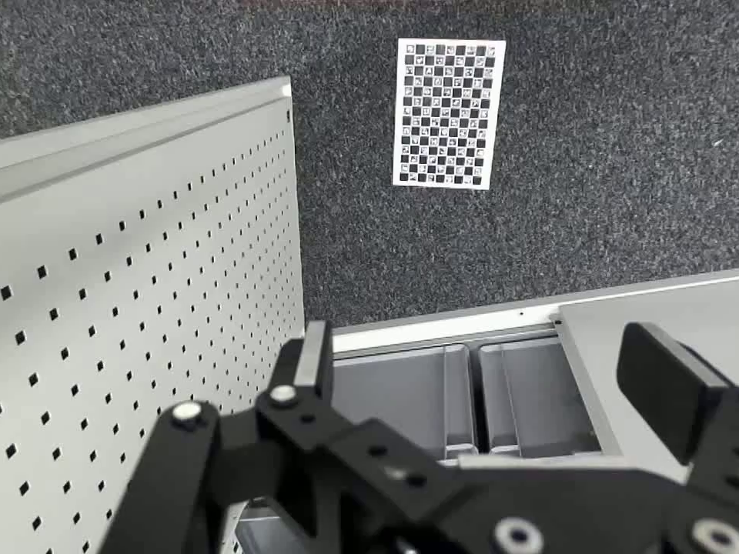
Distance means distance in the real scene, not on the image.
So how far is the spot at <80, 438> from the spot at <680, 255>? 119.9 centimeters
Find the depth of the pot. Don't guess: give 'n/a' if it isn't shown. n/a
Give the pixel coordinates of a checkered board. Don't guess: give 'n/a' if it isn't shown. <449, 114>
Given 50 centimeters, is the spot at <673, 160> nearer the camera than that? Write 1 for yes and 0 for no. 0
